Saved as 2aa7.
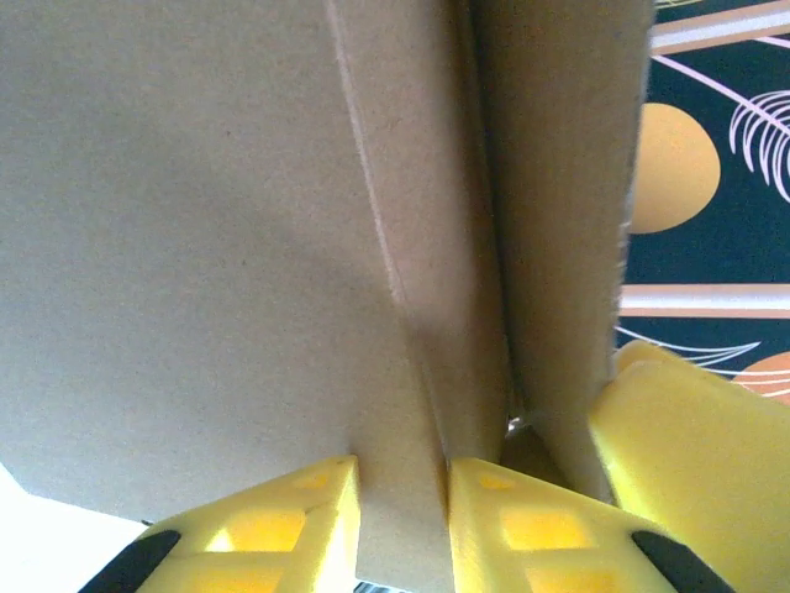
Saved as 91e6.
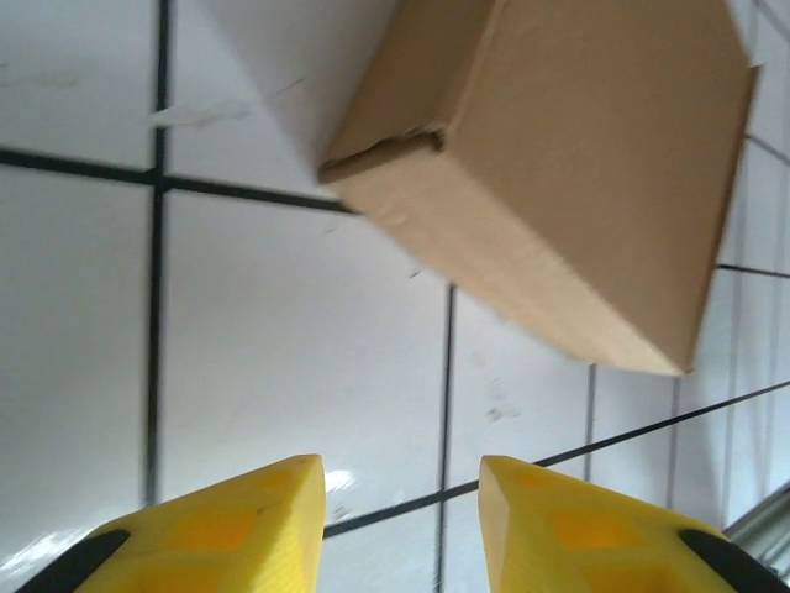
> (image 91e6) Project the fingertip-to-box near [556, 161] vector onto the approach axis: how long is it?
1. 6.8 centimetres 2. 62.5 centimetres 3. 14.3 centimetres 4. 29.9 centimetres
1. 6.8 centimetres
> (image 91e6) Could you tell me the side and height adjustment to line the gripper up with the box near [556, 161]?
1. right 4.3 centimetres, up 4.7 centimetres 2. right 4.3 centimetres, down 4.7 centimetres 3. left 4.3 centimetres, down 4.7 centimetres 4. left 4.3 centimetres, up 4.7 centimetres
1. right 4.3 centimetres, up 4.7 centimetres
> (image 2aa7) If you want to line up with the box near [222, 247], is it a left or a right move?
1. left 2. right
1. left
